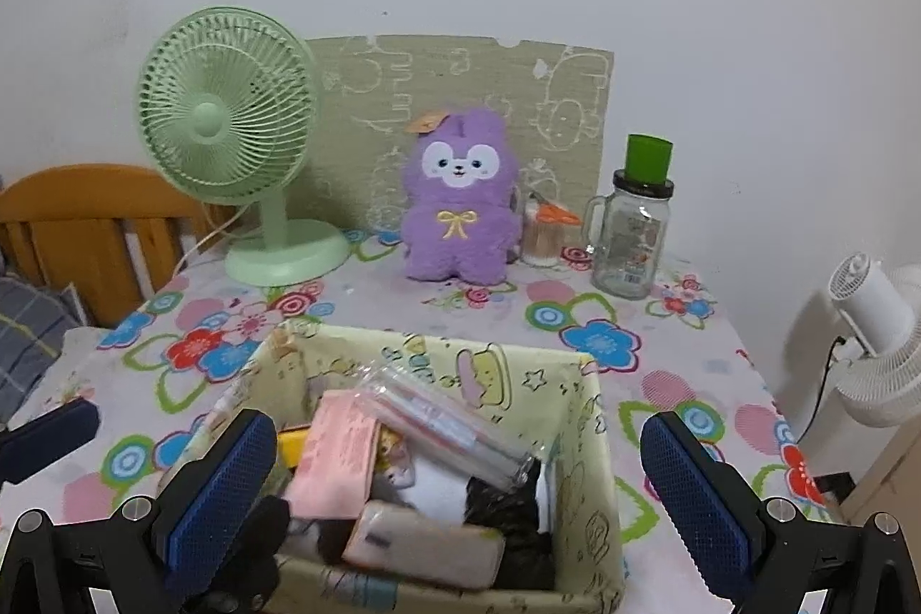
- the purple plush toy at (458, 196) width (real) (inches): 4.9
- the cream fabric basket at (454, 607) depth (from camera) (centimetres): 12.3
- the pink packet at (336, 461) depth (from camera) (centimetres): 20.5
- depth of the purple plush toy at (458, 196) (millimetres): 490
